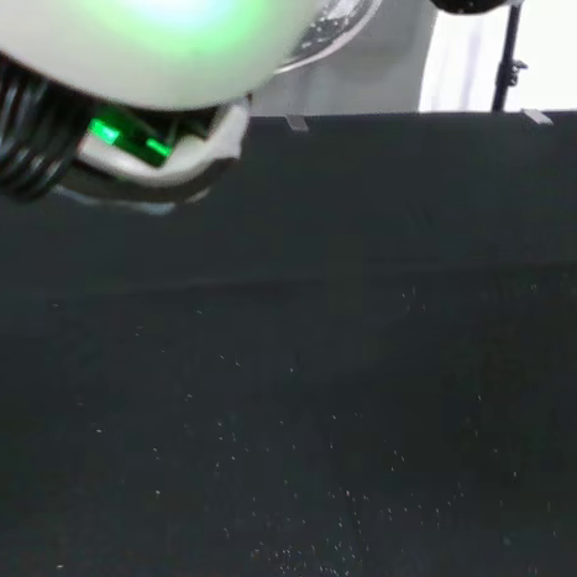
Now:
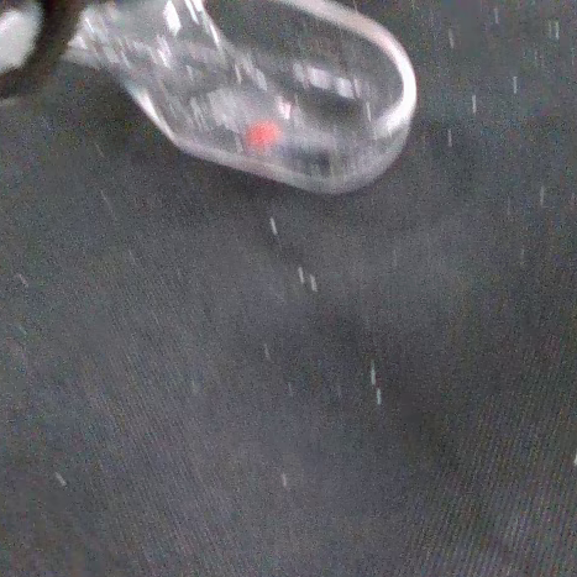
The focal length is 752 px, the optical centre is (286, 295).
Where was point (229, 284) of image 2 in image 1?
out of view
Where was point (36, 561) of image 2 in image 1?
out of view
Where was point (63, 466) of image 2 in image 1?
out of view
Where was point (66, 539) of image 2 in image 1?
out of view
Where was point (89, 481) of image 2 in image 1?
out of view
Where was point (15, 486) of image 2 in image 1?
out of view
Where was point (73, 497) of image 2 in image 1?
out of view
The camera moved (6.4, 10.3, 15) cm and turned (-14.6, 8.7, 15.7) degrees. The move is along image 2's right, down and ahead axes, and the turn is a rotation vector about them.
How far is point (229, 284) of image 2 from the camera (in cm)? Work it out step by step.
Match in image 1: out of view, so can't triangulate
Estimated depth ≈ 16.4 cm
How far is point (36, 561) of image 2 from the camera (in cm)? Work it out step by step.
Match in image 1: out of view, so can't triangulate
Estimated depth ≈ 13.3 cm
